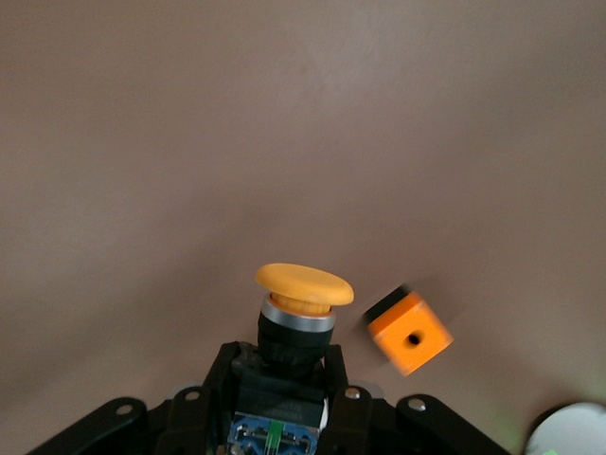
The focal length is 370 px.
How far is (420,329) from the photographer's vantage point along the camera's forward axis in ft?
1.548

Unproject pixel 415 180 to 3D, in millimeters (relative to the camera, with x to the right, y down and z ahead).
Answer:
(147, -64, 488)

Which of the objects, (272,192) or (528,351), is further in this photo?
(528,351)

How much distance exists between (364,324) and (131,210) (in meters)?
0.354

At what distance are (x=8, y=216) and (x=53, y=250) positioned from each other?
0.065 meters

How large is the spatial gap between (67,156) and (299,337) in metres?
0.441

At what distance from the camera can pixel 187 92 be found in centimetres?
43.8

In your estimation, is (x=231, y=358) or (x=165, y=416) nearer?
(x=165, y=416)

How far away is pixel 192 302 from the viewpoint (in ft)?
1.648

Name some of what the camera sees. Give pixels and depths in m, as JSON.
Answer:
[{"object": "orange cube", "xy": [409, 334], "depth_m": 0.472}]

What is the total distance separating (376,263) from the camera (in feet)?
1.677

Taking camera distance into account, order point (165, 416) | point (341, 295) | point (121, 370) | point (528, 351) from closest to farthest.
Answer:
point (165, 416)
point (341, 295)
point (121, 370)
point (528, 351)

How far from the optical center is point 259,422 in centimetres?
13.5

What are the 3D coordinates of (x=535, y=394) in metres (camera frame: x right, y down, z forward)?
(0.375, 0.270, 0.591)

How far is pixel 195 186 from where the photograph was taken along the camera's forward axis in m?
0.466

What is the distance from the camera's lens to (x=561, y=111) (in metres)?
0.482

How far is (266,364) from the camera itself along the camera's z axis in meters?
0.142

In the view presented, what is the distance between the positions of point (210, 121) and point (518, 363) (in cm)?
58.2
